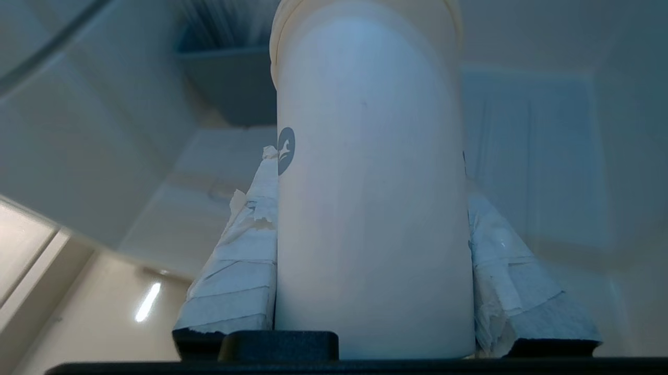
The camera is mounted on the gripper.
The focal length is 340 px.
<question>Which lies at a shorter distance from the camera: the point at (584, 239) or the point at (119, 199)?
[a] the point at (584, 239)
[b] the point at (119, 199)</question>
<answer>a</answer>
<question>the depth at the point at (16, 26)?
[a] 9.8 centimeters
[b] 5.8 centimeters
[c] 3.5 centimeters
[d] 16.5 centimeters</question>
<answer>d</answer>
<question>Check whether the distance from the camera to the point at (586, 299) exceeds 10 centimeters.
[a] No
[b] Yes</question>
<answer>b</answer>
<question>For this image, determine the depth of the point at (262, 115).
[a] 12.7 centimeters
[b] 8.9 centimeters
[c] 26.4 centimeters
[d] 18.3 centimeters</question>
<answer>c</answer>
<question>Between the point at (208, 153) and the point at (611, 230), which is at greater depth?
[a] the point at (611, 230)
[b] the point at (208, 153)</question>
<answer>b</answer>
